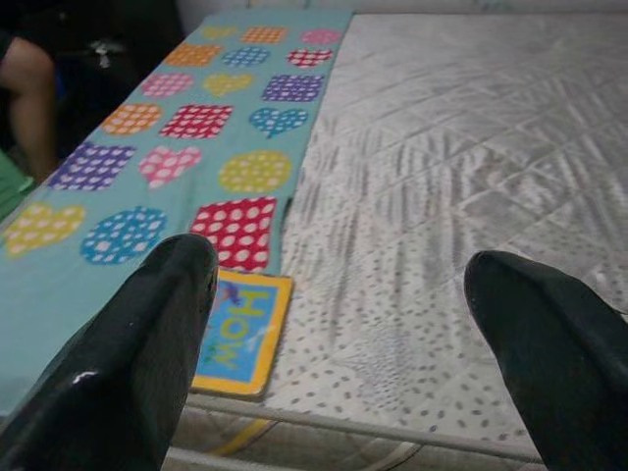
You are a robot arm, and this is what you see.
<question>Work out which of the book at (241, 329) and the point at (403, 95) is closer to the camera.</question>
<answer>The book at (241, 329)</answer>
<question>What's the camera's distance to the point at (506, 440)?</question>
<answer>38.3 cm</answer>
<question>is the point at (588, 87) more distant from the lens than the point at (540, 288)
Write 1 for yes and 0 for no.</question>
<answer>1</answer>
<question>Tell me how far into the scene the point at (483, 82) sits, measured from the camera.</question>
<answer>92.1 cm</answer>
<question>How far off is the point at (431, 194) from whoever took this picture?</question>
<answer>64.5 cm</answer>
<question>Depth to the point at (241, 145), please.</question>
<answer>78.0 cm</answer>
